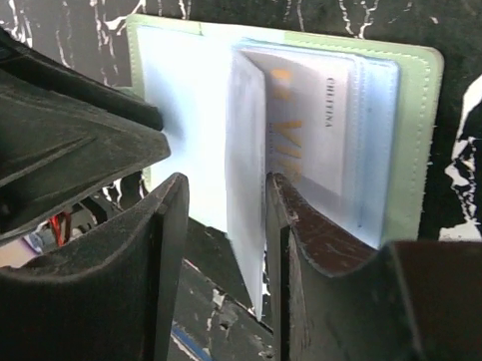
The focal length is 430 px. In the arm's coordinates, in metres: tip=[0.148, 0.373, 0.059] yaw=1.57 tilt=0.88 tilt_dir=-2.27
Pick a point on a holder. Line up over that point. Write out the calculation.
Holder: at (419, 138)
Going straight down, the gripper lands at: (281, 153)
Gap right in the picture ≈ 0.050 m
Gap up in the picture ≈ 0.018 m
Picture right, in the arm's axes = (cos(yaw), sin(yaw)) = (cos(1.57), sin(1.57)) = (0.001, 1.000)
Picture up, in the arm's axes = (-sin(yaw), cos(yaw)) = (-1.000, 0.001)
Move = gap right × picture right + gap up × picture up = 0.050 × (0.001, 1.000) + 0.018 × (-1.000, 0.001) = (-0.018, 0.050) m
Goal = tip + move = (0.148, 0.373) + (-0.018, 0.050) = (0.130, 0.423) m
Length of the move = √((-0.018)² + 0.050²) = 0.053 m
Lined up before the move (within 0.02 m)? 0.053 ≥ 0.02, so no
